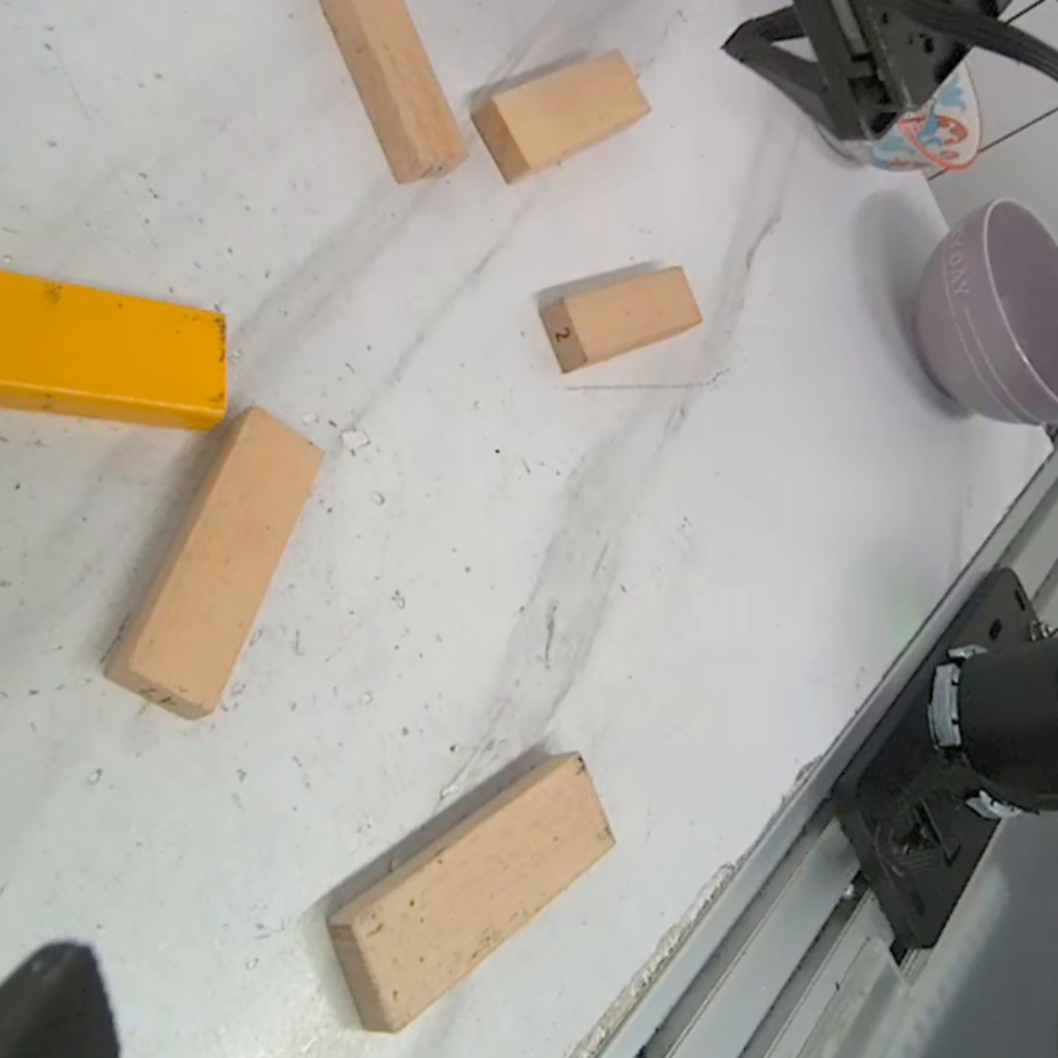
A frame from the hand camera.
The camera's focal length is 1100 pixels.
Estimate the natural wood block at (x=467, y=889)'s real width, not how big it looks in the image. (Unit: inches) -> I'd say 1.3 inches.
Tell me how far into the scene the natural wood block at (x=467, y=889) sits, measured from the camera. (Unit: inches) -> Somewhere near 11.8 inches.
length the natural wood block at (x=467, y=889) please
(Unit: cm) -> 9.0 centimetres end to end.
